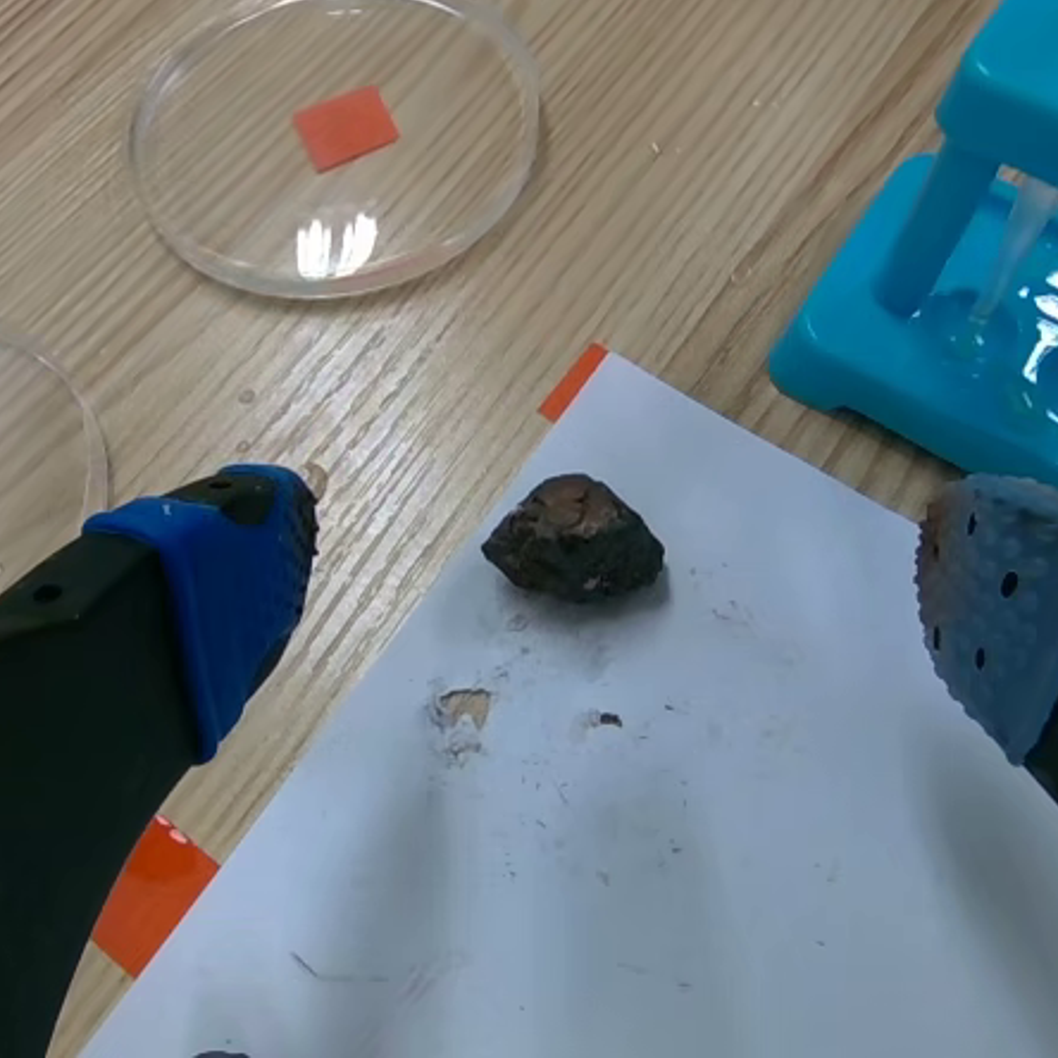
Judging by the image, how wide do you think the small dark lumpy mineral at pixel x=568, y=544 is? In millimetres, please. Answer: ~23 mm
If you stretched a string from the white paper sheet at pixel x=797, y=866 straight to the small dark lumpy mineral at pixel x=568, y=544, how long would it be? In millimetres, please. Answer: ~61 mm
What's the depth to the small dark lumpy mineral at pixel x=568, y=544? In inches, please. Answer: ~5.8 in
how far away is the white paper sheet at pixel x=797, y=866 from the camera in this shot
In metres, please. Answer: ~0.144 m
